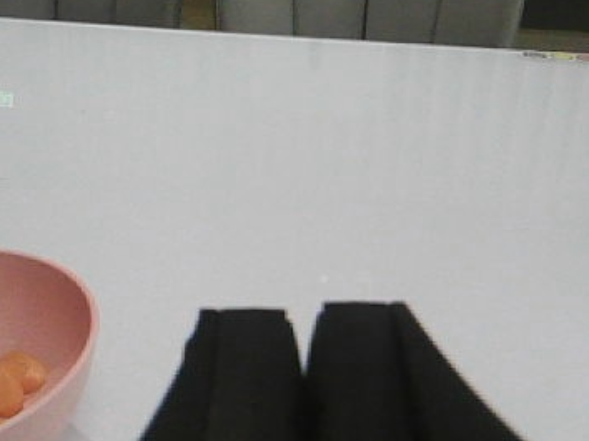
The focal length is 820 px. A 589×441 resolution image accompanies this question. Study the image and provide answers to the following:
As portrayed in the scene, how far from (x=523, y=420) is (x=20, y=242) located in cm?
30.6

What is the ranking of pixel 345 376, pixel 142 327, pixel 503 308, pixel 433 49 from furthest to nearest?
1. pixel 433 49
2. pixel 503 308
3. pixel 142 327
4. pixel 345 376

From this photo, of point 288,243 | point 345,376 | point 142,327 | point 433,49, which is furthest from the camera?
point 433,49

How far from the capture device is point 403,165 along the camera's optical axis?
62.6 cm

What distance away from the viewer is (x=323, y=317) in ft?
0.376

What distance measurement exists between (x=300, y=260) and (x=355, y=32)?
35.64 inches

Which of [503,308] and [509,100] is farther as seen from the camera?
[509,100]

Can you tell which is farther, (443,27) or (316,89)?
(443,27)

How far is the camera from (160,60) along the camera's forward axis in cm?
81.4

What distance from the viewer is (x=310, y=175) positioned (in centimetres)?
60.4

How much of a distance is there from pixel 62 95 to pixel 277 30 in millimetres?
627

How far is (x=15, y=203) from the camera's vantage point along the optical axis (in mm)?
546

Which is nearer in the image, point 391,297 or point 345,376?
point 345,376

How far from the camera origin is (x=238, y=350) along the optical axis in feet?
0.340

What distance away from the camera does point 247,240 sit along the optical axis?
519 millimetres

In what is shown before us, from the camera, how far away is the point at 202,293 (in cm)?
46.5

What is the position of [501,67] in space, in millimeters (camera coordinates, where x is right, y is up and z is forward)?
(215, 159, 845)

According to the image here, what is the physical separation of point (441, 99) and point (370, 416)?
687mm

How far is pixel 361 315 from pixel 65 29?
2.808ft

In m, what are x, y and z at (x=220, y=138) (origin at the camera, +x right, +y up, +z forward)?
(-0.059, 0.065, 0.653)

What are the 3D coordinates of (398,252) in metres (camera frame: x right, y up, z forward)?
(0.065, -0.019, 0.514)

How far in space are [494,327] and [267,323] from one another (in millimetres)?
362

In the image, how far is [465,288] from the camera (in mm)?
482
